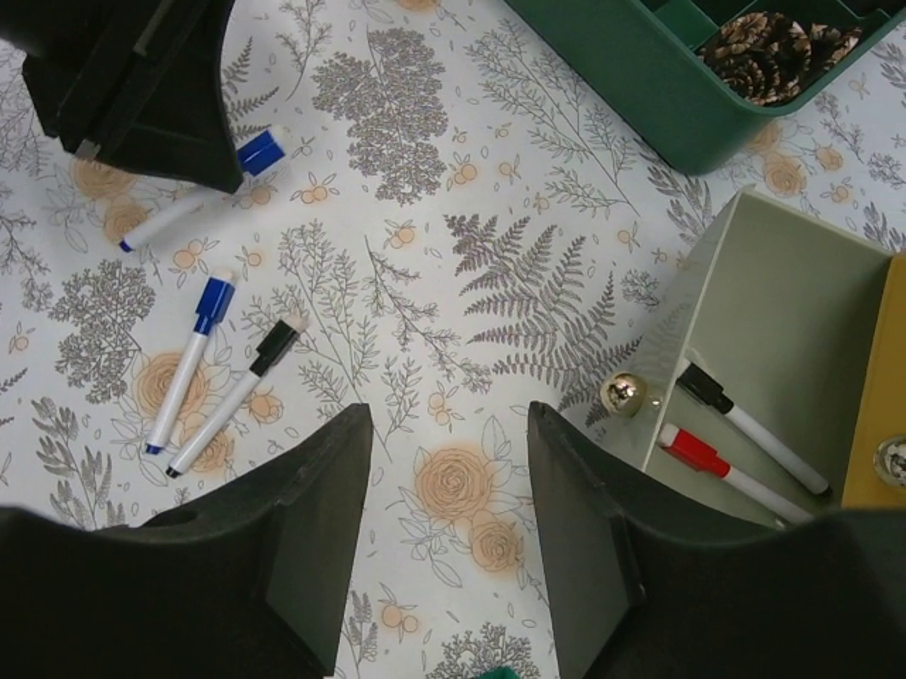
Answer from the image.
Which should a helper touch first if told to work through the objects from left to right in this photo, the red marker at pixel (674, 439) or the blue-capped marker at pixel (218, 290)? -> The blue-capped marker.
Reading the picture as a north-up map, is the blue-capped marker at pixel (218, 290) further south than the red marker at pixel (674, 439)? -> No.
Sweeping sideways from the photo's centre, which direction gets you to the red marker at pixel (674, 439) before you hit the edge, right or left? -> Right.
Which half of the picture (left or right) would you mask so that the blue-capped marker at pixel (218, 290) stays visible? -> Right.
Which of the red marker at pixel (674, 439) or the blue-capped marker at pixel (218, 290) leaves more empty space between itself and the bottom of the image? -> The blue-capped marker.
